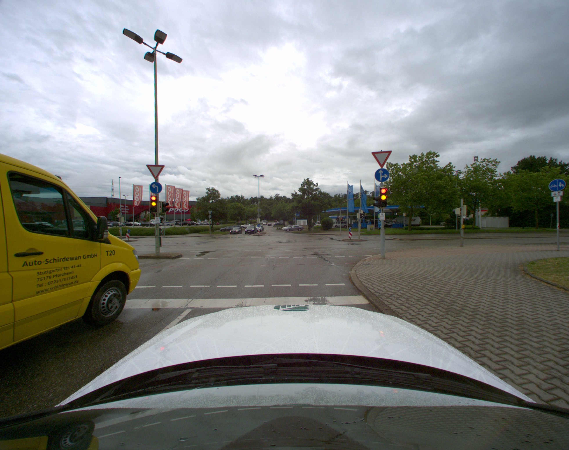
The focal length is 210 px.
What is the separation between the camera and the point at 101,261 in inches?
127

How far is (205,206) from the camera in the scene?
4222 cm

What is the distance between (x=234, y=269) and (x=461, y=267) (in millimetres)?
7420

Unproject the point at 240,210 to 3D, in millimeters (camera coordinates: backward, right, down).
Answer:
(-67543, -15146, -4169)

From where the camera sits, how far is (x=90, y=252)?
9.91 ft

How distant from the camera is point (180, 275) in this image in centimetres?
669

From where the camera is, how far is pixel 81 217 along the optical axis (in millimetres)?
2917

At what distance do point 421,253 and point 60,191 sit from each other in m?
12.2

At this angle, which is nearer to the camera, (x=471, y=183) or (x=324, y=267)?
(x=324, y=267)

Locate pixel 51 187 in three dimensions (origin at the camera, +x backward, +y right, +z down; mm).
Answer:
(-2597, -2889, -433)

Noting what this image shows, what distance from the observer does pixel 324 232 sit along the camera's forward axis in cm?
4034

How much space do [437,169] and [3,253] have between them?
40203mm

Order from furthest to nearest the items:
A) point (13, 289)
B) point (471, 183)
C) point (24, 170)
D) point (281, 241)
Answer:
point (471, 183), point (281, 241), point (24, 170), point (13, 289)

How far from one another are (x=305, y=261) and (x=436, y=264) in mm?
4782

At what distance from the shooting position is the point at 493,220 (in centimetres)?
5008

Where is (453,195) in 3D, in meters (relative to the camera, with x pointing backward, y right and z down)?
(-30.36, 23.47, -4.05)

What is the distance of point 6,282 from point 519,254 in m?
14.5

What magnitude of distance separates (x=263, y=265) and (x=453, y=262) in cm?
689

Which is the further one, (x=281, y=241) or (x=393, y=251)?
(x=281, y=241)

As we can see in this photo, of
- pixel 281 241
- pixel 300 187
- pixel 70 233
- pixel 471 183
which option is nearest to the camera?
pixel 70 233

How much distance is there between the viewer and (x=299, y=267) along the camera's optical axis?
765 centimetres

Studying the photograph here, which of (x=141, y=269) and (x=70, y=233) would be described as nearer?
(x=70, y=233)

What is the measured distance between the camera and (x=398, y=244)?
16176 mm
